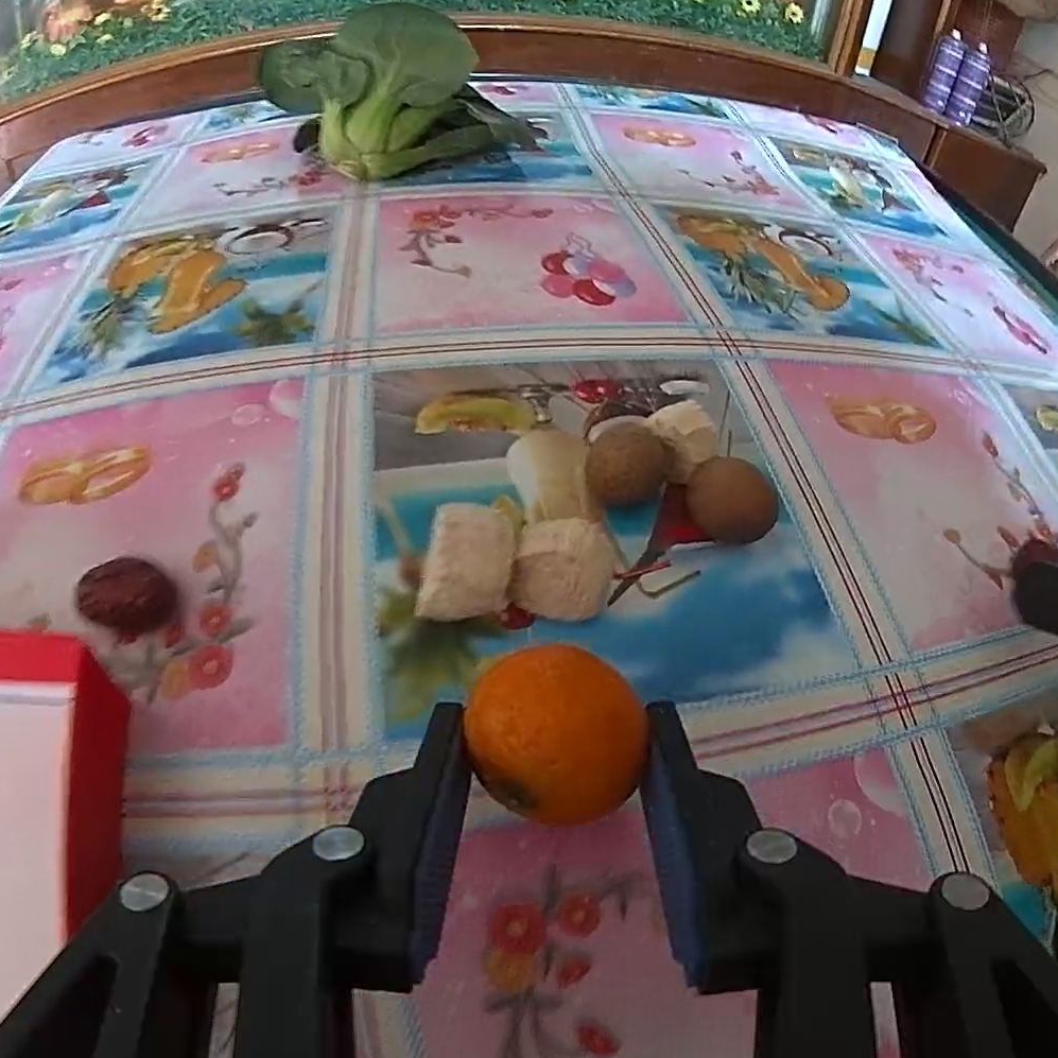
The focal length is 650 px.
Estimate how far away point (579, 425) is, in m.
0.199
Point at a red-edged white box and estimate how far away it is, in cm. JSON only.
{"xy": [12, 801], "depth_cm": 10.5}
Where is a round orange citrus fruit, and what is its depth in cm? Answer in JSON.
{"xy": [554, 730], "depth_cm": 9.2}
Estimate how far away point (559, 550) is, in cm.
14.5
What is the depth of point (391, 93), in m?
0.265
